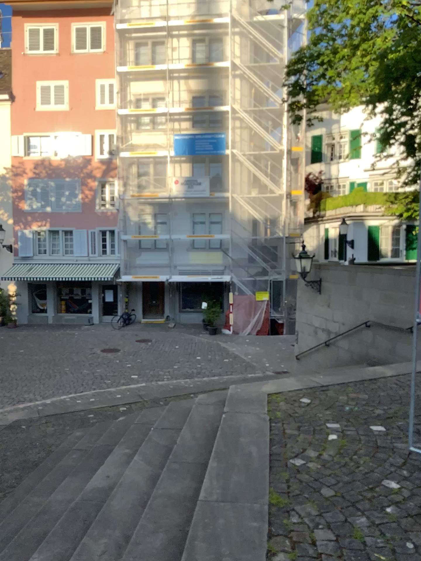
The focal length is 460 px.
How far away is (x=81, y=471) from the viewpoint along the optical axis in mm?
3863

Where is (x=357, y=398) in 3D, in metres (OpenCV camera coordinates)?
(1.27, 1.07, 3.95)

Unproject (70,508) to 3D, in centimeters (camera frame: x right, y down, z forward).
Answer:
(-95, 160, 312)

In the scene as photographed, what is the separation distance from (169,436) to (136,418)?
1.20 metres

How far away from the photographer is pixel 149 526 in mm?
2357

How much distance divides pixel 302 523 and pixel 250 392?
207 cm

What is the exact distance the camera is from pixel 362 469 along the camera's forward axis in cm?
273

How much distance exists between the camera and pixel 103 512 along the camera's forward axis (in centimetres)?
276

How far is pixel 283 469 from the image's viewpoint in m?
2.70

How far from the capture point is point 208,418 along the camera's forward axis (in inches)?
153

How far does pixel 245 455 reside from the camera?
2828 mm

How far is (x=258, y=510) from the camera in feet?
7.28

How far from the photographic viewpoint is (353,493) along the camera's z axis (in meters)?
2.47

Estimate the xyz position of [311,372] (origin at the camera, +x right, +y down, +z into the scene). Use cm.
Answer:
(108, 104, 486)
